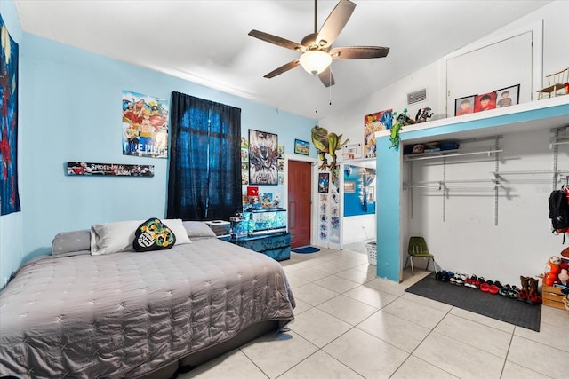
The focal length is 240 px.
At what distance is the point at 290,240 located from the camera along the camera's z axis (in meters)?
4.54

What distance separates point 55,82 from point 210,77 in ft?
5.69

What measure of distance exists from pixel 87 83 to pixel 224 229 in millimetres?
2445

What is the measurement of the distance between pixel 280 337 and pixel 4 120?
2.71 meters

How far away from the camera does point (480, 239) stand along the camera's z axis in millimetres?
3221

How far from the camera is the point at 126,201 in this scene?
2.99 meters

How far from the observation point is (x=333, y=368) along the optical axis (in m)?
1.69

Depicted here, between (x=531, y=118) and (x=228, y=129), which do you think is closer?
(x=531, y=118)

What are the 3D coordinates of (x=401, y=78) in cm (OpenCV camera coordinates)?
(195, -185, 393)

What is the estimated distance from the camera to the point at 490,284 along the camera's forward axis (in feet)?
9.95

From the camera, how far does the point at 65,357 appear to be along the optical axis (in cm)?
118

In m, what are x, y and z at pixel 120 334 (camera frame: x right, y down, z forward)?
(-0.94, 0.83, 1.35)

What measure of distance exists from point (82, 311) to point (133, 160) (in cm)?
224

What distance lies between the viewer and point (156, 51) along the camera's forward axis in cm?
280

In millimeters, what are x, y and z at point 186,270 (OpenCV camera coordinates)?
(-768, 633, 1845)

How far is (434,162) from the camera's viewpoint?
12.0ft

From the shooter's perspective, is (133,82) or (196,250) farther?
(133,82)

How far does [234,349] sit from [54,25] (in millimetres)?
3510

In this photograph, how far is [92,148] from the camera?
2.77m

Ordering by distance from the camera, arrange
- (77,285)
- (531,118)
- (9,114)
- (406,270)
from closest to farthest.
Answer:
(77,285) < (9,114) < (531,118) < (406,270)

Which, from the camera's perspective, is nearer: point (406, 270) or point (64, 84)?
point (64, 84)

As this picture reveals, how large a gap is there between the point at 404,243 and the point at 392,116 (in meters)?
2.14

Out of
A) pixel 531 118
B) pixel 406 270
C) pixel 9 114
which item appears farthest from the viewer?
pixel 406 270
